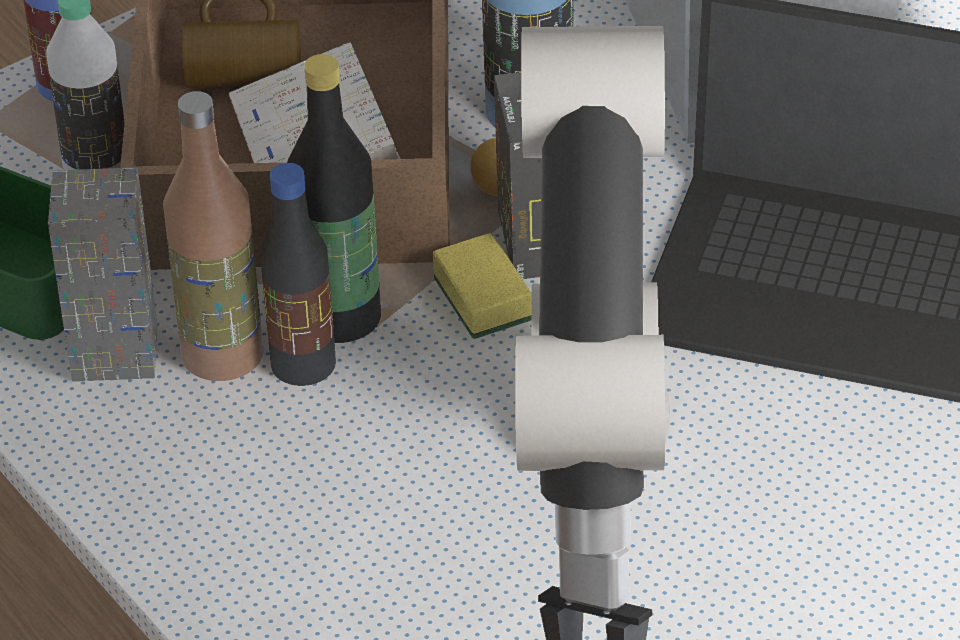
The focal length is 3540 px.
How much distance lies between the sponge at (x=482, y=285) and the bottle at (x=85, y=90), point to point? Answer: ~0.43 meters
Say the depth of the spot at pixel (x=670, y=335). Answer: ~3.24 meters
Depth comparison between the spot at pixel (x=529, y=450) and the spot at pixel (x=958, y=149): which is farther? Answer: The spot at pixel (x=958, y=149)
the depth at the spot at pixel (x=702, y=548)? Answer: ~3.07 meters
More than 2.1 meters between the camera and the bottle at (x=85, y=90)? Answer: Yes
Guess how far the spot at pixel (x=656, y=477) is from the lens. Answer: ~3.13 meters
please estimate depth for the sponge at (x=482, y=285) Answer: ~3.26 meters
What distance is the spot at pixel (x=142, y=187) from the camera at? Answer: ~3.27 meters
